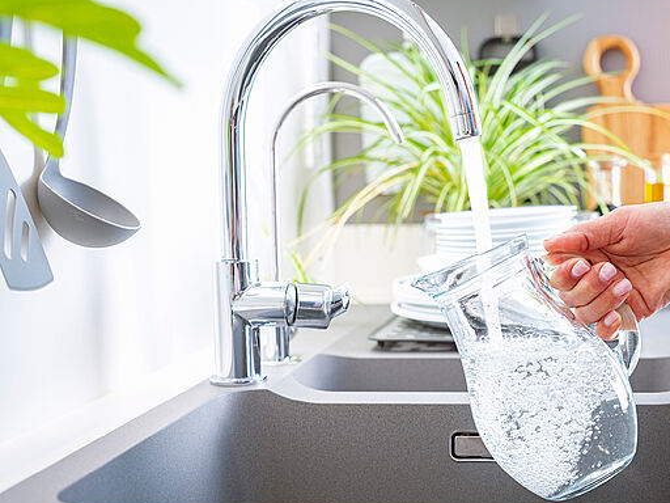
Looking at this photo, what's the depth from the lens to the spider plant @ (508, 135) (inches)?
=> Roughly 72.4 inches.
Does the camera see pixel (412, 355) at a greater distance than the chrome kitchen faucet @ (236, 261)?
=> Yes.
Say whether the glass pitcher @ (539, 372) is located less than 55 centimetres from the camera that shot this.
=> No.
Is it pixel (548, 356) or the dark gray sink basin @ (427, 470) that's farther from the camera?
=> The dark gray sink basin @ (427, 470).
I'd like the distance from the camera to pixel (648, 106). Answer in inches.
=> Roughly 82.5 inches.
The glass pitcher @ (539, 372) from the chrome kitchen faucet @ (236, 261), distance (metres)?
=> Roughly 0.337 metres.
